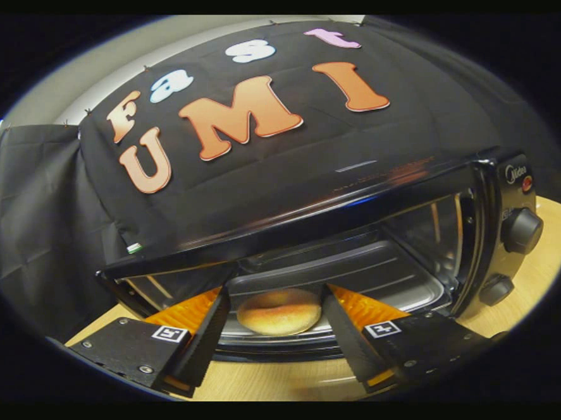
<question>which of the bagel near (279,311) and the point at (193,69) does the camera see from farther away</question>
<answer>point at (193,69)</answer>
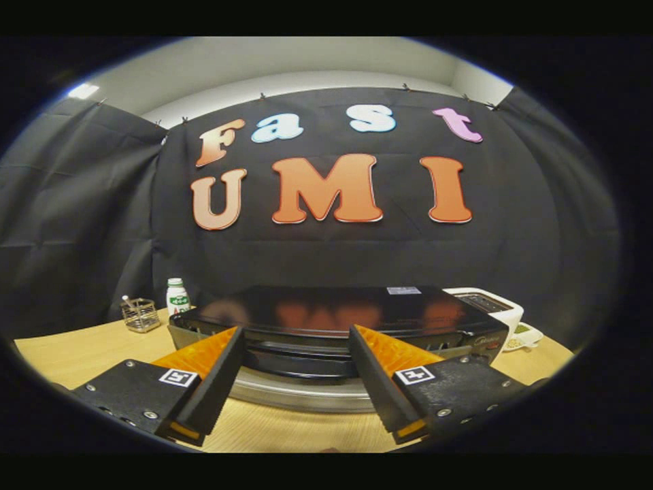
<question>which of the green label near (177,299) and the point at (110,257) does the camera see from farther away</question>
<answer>point at (110,257)</answer>
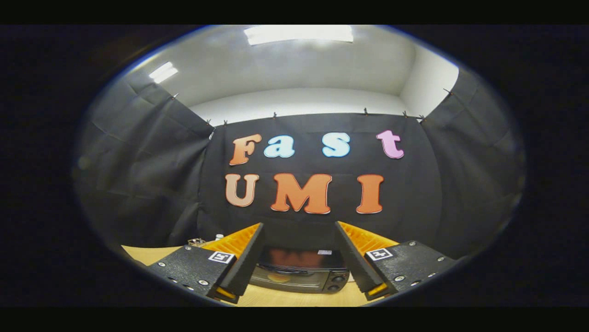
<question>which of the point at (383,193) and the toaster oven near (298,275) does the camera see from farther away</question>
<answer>point at (383,193)</answer>
